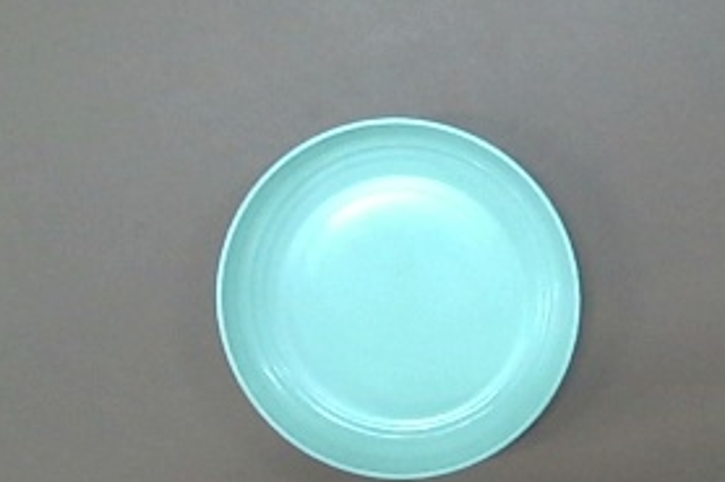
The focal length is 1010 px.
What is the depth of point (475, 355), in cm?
56.7
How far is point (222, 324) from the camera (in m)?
0.55
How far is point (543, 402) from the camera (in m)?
0.55
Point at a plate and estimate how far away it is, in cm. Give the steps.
Position in the image: (397, 282)
Edges: (269, 170), (526, 426)
Size in pixels = sqrt((526 - 269)**2 + (426 - 170)**2) = 363 px
Real size ~ 19.7 cm
Distance = focal length * real size / size in pixels = 1010 * 19.7 / 363 = 54.8 cm
